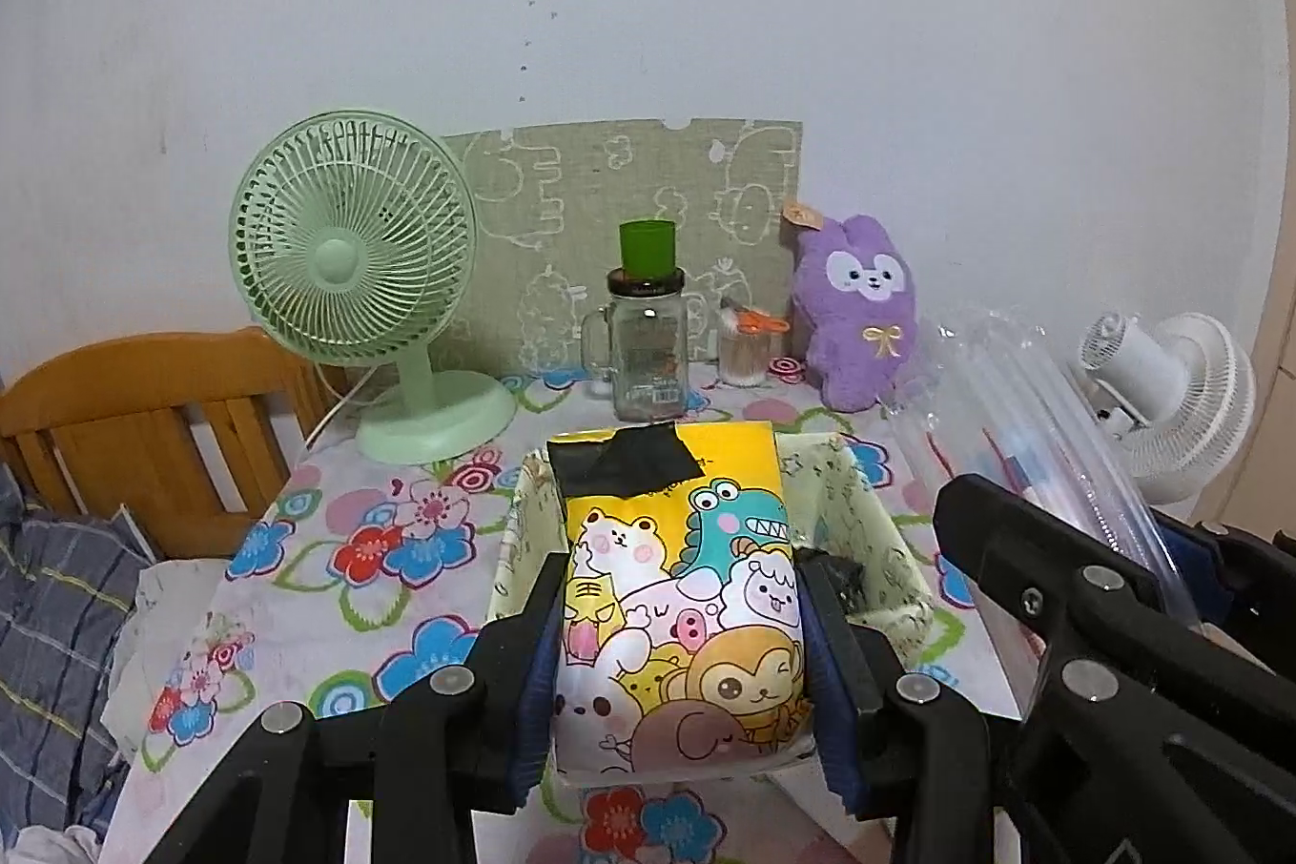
Q1. If you ran a tape measure from the lens to each object, which of the green desk fan or the yellow cartoon-animal pack would give the smaller reading?
A1. the yellow cartoon-animal pack

Q2. Which direction, right or left, must x grow across the image so that the green desk fan gets a smaller x than the yellow cartoon-animal pack?
A2. right

Q3. Because of the green desk fan, which side of the frame is the risky lane, right or left?
A3. left

Q4. If a second camera were placed far out along the first camera's view direction, facing back at it, which object would it see as more distant, the green desk fan or the yellow cartoon-animal pack?
A4. the yellow cartoon-animal pack

